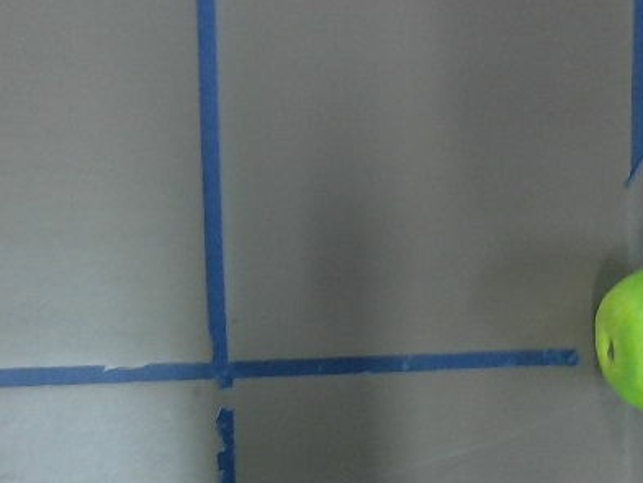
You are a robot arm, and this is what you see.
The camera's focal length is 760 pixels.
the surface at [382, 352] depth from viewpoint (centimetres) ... 45.2
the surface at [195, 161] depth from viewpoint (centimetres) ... 44.1
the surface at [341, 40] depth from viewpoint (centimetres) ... 44.9
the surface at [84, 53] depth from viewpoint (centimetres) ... 43.4
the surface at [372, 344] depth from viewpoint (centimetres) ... 45.2
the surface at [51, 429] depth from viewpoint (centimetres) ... 43.2
